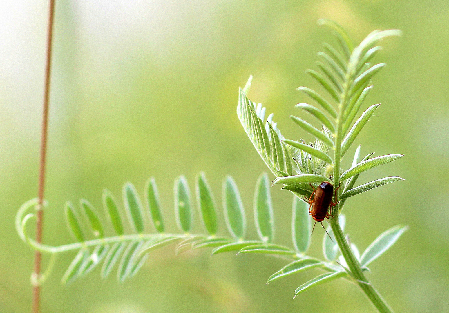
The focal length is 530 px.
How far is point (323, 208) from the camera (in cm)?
10.5
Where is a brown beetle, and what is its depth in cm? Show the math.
Pixel: (322, 202)
Endpoints: (312, 232), (326, 181)
Size in the image = sqrt((326 - 312)^2 + (232 - 181)^2) = 53 px
True size: about 1.0 cm
Distance from the camera = focal length * true size / size in the image = 530 * 1.0 / 53 = 10.0 cm
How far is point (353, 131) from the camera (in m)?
0.10
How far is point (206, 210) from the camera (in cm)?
14.7
